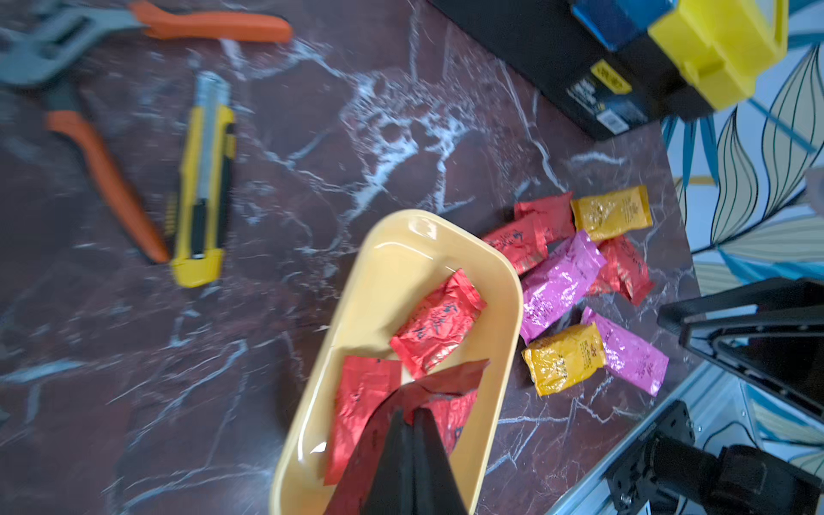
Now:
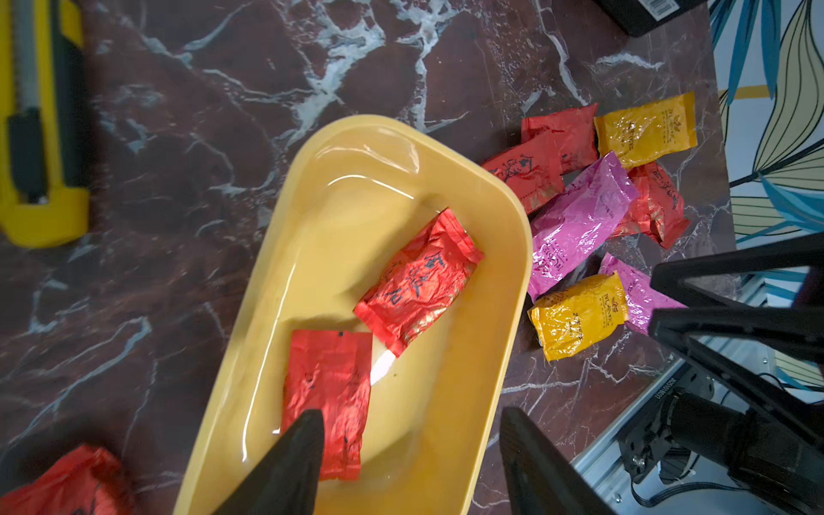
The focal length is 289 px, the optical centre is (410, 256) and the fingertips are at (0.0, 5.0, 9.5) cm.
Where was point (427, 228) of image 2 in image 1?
[445, 282]
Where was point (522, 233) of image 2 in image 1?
[515, 289]
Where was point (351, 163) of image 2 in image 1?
[391, 234]
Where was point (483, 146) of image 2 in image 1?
[485, 222]
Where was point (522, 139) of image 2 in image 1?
[514, 218]
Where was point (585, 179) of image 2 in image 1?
[563, 249]
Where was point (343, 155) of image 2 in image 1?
[388, 231]
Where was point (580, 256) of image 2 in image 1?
[562, 308]
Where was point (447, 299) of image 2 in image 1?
[459, 337]
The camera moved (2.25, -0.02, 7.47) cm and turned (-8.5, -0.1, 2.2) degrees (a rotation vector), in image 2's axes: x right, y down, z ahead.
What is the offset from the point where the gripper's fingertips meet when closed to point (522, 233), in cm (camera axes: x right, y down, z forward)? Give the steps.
In image 1: (515, 289)
Lens distortion: small
Corrected for the turn = (515, 289) rotated by (8.5, 0.1, -2.2) degrees = (515, 242)
Shift in y = 242 - 233 = 9 px, too small to triangulate
Estimated depth ≈ 20.0 cm
Right of the camera = (x - centre x) × depth / focal length = (522 - 410) × 20.0 / 289 = 7.8 cm
Down from the camera = (y - centre y) × depth / focal length = (233 - 256) × 20.0 / 289 = -1.6 cm
From the fingertips = (right, down, depth) - fingertips = (7.8, -1.6, 20.0) - (0.0, 5.0, 9.5) = (7.8, -6.6, 10.5) cm
Is that point where the fingertips would close? no
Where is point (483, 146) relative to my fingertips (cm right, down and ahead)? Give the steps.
In image 1: (485, 222)
Lens distortion: small, but non-square pixels can throw off triangulation
Estimated depth ≈ 26.2 cm
Right of the camera ≈ 6.6 cm
Down from the camera ≈ -9.3 cm
From the fingertips = (right, down, depth) - fingertips = (6.6, -9.3, 26.2) - (0.0, 5.0, 9.5) = (6.6, -14.3, 16.7) cm
Is that point where the fingertips would close? no
